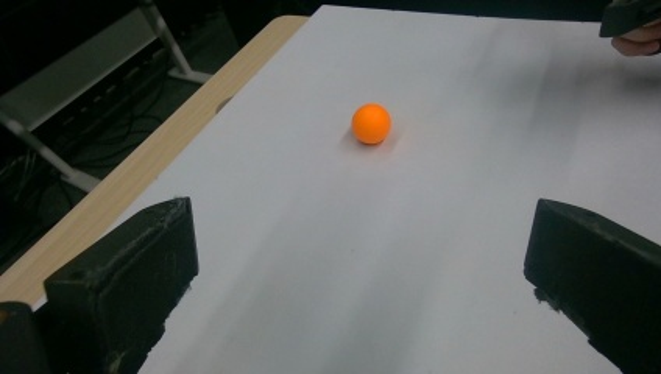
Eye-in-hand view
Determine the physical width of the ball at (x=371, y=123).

The real width of the ball at (x=371, y=123) is roughly 4.1 cm.

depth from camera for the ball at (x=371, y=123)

From the lens, the ball at (x=371, y=123) is about 33.3 cm away.

